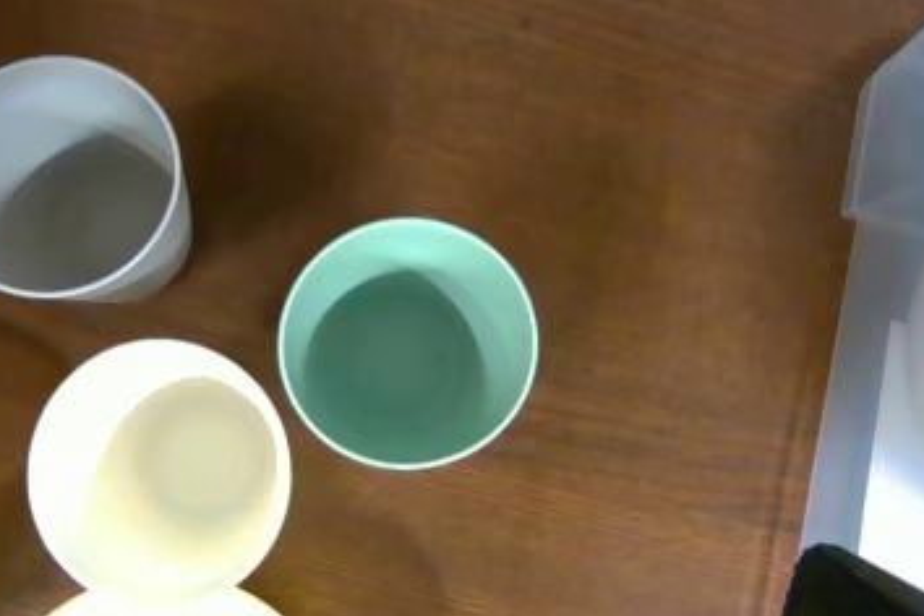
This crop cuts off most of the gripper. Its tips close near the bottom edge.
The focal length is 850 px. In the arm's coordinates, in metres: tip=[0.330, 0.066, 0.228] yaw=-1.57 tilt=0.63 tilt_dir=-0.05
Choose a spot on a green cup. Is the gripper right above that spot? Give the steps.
Green cup: at (408, 332)
Where the gripper would land: (363, 490)
Gap right in the picture ~ 0.017 m
Gap up in the picture ~ 0.062 m
Picture right, in the arm's axes = (cos(yaw), sin(yaw)) = (cos(-1.57), sin(-1.57)) = (0.001, -1.000)
Picture up, in the arm's axes = (-sin(yaw), cos(yaw)) = (1.000, 0.001)
Move = gap right * picture right + gap up * picture up = 0.017 * (0.001, -1.000) + 0.062 * (1.000, 0.001) = (0.062, -0.017) m
New position = tip + move = (0.330, 0.066) + (0.062, -0.017) = (0.392, 0.049) m
Distance to move = sqrt(0.062**2 + (-0.017)**2) = 0.064 m
Lined up (within 0.02 m)? 0.064 >= 0.02, so no
